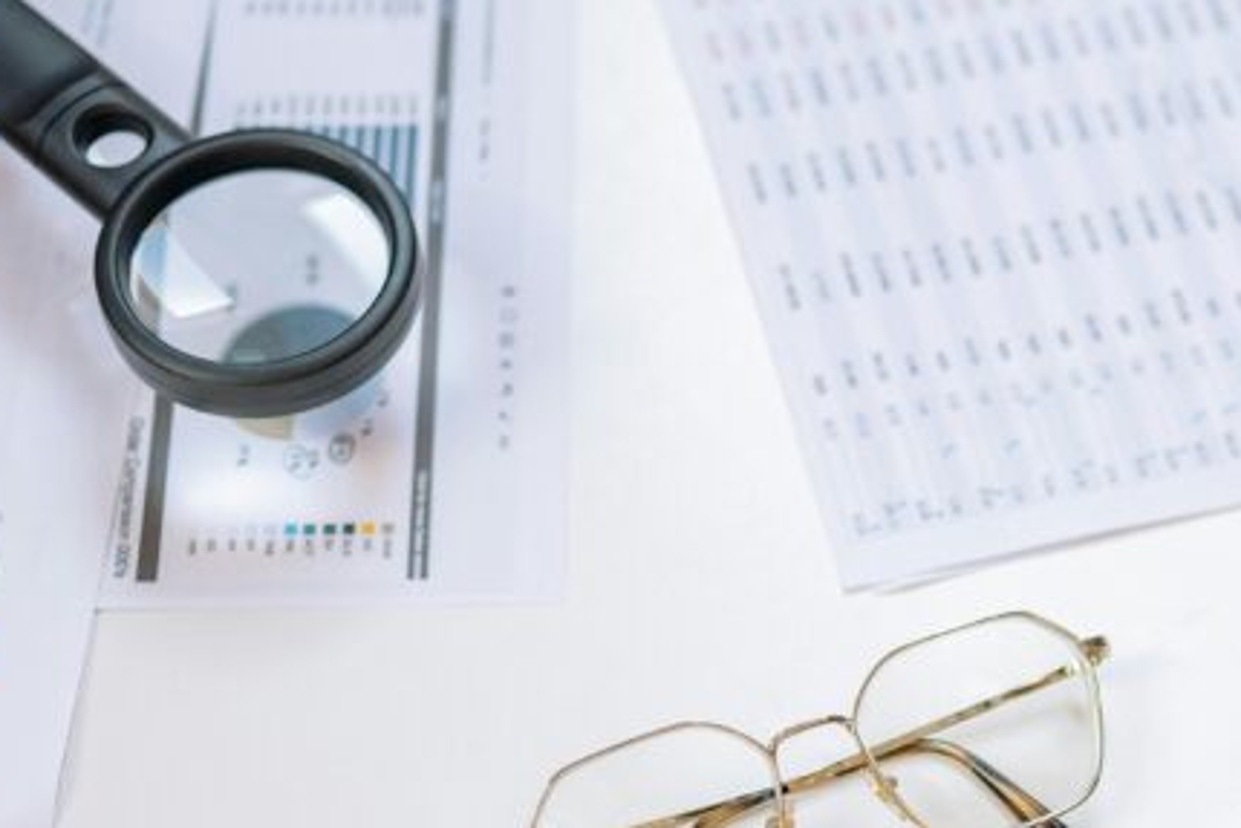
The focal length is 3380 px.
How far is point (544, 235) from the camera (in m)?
0.829
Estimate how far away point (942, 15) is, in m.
0.866
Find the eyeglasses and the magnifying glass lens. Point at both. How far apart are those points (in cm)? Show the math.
Eyeglasses: pixel (740, 815), depth ≈ 76.1 cm
Magnifying glass lens: pixel (258, 266), depth ≈ 79.2 cm
Gap across the image ≈ 17.1 cm
Depth gap = 79.2 - 76.1 = 3.1 cm
Total distance = √(gap across the image² + depth gap²) = √(17.1² + 3.1²) = 17.4 cm
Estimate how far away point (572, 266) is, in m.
0.826
